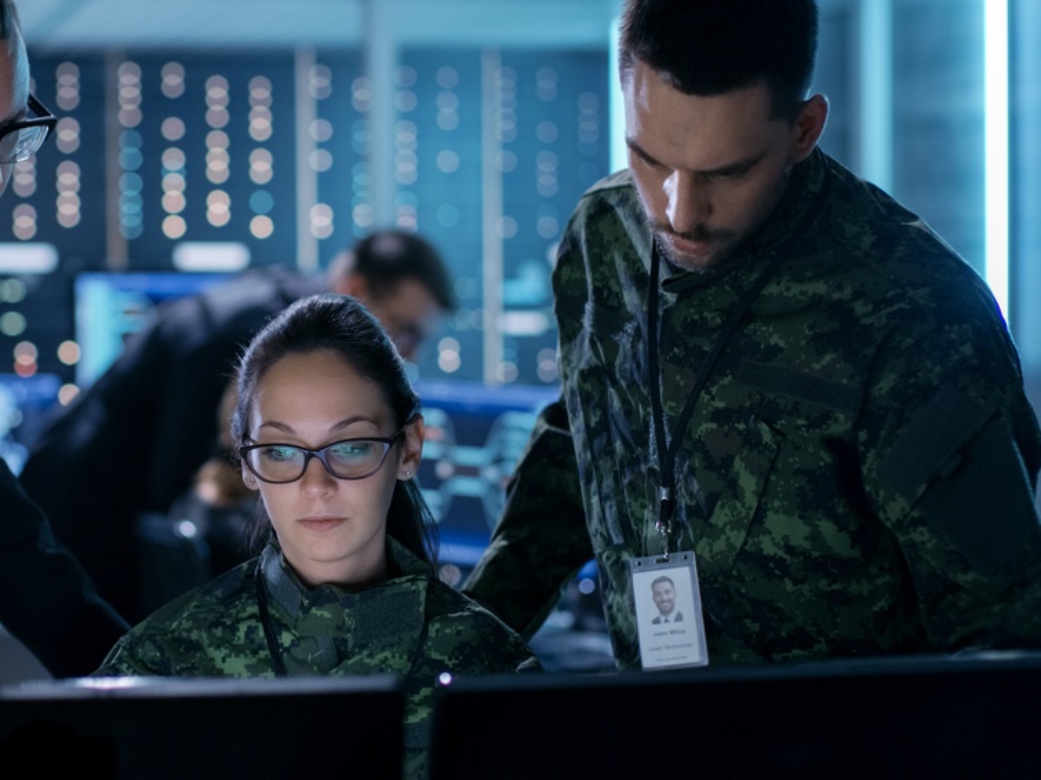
### how far away is the id badge seen at (x=668, y=612) from the camera in this shot
1.71 m.

### I wonder which is bigger, the id badge seen at (x=668, y=612) or the woman's eyeglasses seen at (x=330, y=455).
The woman's eyeglasses.

### Across, is the id badge seen at (x=668, y=612) bigger than 0.02 m? Reply YES or NO.
YES.

### Find the distance between the woman's eyeglasses seen at (x=330, y=455) and the camera.
1.76 m.

